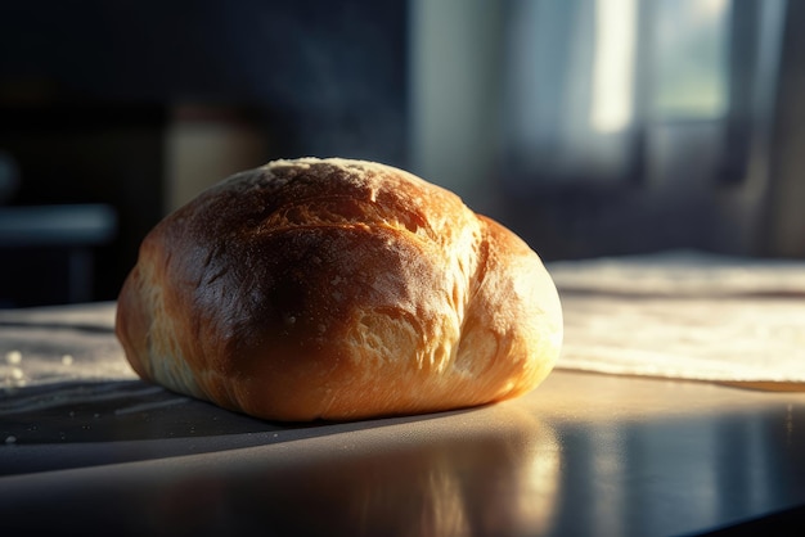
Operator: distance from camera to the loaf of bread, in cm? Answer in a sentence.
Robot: The depth is 63 cm.
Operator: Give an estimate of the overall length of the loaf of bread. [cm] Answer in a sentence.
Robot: My estimate is 19 cm.
